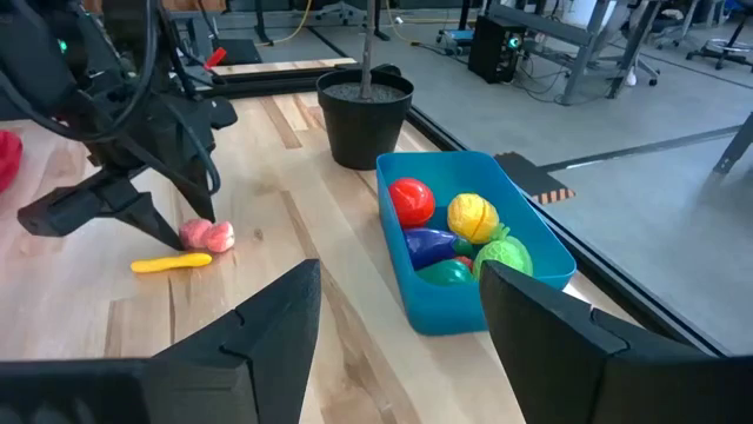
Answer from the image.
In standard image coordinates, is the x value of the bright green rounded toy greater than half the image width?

yes

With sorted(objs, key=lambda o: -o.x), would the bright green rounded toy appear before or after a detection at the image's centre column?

before

